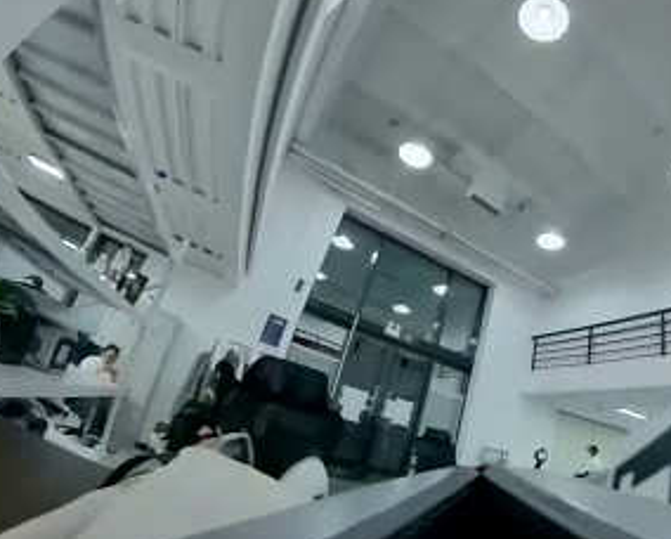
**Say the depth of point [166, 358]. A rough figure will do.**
Around 5.1 m

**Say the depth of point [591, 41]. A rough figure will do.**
Around 3.3 m

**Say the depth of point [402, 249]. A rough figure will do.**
Around 6.9 m

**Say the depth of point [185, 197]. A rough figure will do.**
Around 4.1 m

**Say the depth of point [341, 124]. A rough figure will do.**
Around 6.6 m

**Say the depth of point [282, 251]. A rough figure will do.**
Around 6.0 m

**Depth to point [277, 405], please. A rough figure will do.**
Around 1.4 m

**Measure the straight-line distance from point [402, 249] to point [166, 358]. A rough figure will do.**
Around 4.4 m

